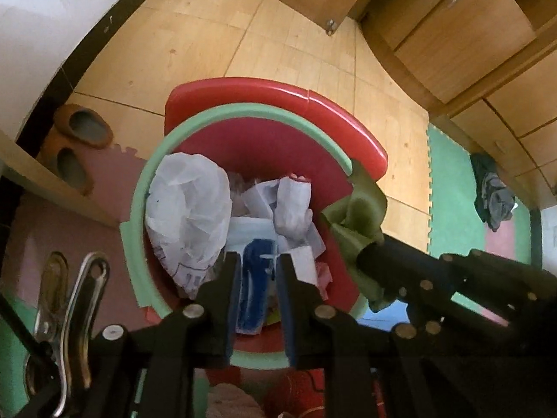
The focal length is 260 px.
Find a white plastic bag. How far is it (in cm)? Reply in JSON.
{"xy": [189, 198], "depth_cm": 21.7}
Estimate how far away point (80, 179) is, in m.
0.609
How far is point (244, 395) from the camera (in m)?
0.499
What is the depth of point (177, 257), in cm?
21.6
